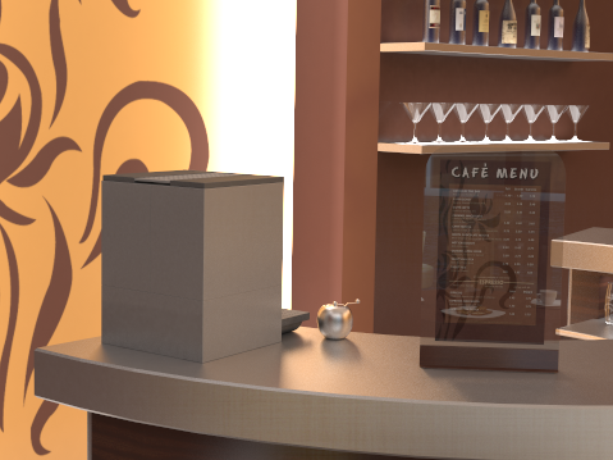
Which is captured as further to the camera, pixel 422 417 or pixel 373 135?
pixel 373 135

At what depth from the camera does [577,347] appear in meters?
2.33

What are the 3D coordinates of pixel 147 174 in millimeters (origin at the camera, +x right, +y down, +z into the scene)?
(-319, -111, 2278)

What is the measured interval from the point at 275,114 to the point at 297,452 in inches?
141

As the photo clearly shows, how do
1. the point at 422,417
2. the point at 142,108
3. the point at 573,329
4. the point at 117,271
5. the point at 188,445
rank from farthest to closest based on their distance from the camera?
the point at 142,108, the point at 573,329, the point at 117,271, the point at 188,445, the point at 422,417

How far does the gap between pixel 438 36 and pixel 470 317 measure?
2851 mm

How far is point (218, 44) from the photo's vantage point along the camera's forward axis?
16.8 feet

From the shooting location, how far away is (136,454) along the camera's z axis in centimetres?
217

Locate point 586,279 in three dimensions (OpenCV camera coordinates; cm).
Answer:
(102, 18, 414)

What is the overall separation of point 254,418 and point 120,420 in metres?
0.33

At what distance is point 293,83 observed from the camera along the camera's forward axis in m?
5.56

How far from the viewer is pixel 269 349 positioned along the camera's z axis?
227cm

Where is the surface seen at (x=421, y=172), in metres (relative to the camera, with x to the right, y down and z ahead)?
(0.51, -0.26, 5.07)

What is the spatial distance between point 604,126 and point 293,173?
1645 mm

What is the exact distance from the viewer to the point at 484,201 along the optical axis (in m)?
2.11

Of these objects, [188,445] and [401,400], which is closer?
[401,400]

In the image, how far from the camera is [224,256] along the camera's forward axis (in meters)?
2.16

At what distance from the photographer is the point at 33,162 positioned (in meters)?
4.40

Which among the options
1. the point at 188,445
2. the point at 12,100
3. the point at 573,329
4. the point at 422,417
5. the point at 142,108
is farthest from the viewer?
the point at 142,108

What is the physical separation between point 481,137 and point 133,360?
135 inches

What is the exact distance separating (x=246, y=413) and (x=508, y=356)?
0.51 m

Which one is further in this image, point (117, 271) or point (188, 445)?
point (117, 271)

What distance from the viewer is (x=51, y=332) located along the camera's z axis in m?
4.54
